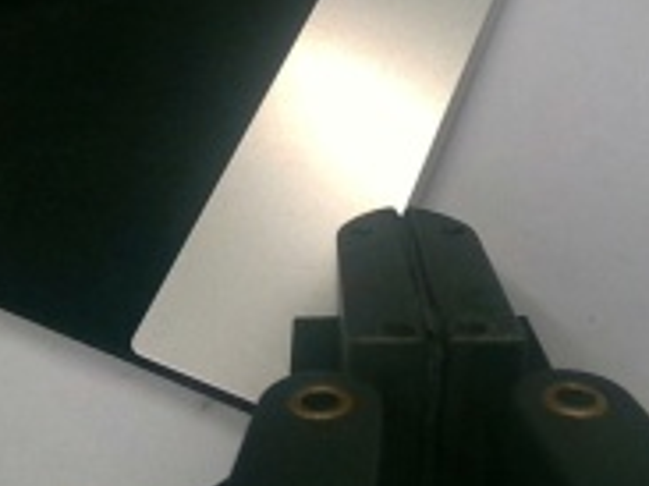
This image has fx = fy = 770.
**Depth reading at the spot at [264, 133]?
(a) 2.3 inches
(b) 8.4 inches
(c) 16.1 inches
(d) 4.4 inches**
(d) 4.4 inches

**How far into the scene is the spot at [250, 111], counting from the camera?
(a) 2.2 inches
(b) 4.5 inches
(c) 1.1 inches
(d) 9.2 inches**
(b) 4.5 inches

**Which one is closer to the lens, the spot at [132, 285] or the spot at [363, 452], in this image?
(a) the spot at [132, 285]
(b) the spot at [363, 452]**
(b) the spot at [363, 452]

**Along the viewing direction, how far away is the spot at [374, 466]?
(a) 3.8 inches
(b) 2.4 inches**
(b) 2.4 inches

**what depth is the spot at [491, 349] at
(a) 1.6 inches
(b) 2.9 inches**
(b) 2.9 inches

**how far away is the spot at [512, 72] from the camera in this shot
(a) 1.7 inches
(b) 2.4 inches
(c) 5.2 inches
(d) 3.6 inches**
(c) 5.2 inches

